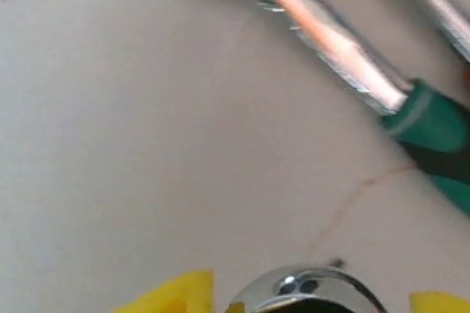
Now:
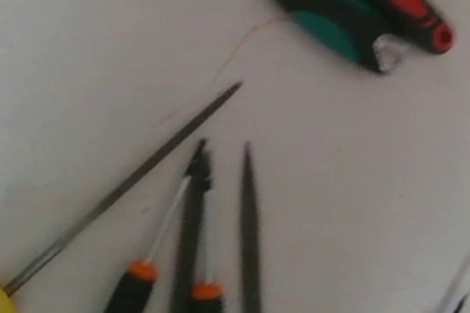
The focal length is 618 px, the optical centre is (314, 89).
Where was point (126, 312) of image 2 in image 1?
out of view
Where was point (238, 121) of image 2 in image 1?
hidden
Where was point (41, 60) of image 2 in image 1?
[56, 238]
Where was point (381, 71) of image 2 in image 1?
out of view
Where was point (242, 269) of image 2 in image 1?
out of view
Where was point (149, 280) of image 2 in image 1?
out of view
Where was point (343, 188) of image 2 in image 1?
out of view
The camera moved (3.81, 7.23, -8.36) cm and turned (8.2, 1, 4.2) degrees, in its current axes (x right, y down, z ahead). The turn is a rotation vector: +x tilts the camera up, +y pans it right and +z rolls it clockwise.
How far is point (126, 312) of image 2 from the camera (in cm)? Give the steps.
In image 1: out of view, so can't triangulate
Depth ≈ 21.8 cm
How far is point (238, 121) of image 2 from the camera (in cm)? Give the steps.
In image 1: hidden, so can't triangulate
Depth ≈ 24.2 cm
